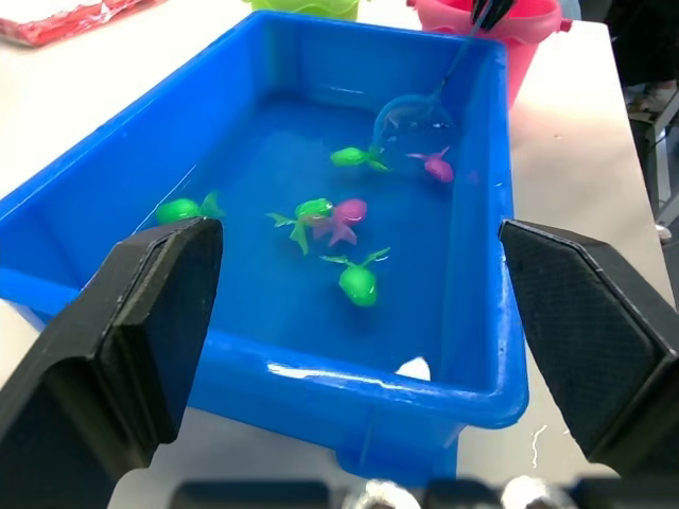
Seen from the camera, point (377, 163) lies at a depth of 30.2 centimeters.
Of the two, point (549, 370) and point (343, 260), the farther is point (343, 260).
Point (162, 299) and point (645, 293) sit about 7.4 centimeters from each other.
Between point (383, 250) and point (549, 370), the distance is 16.6 centimeters.
